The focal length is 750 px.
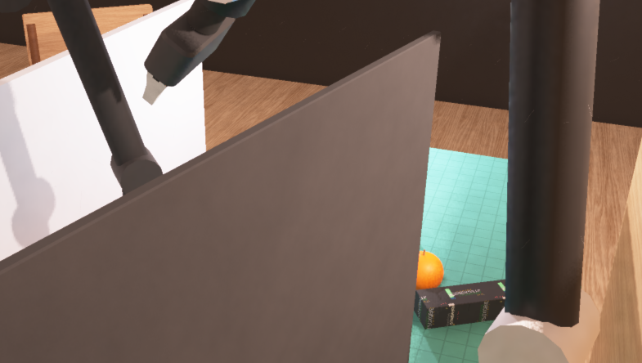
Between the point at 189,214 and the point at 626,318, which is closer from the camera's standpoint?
the point at 189,214

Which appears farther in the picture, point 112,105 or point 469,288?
point 469,288

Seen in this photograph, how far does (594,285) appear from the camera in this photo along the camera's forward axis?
2.622 metres

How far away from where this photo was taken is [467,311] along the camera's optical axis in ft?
3.665

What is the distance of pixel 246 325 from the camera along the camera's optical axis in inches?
18.54

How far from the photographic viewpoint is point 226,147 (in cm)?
40.5

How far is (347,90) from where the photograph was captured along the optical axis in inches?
20.12

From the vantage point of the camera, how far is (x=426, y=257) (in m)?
1.176

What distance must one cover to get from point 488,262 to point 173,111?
82.5cm

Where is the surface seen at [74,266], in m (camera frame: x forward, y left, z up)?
(0.326, 0.107, -0.037)

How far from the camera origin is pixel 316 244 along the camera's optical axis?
1.732 ft

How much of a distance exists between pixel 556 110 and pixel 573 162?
2.20 inches

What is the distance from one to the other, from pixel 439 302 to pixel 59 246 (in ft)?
2.817

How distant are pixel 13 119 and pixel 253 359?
0.875 meters

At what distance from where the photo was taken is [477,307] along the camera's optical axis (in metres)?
1.118

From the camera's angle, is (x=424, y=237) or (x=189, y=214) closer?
(x=189, y=214)

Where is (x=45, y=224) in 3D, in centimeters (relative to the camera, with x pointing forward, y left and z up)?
(133.3, 48.9, -7.6)
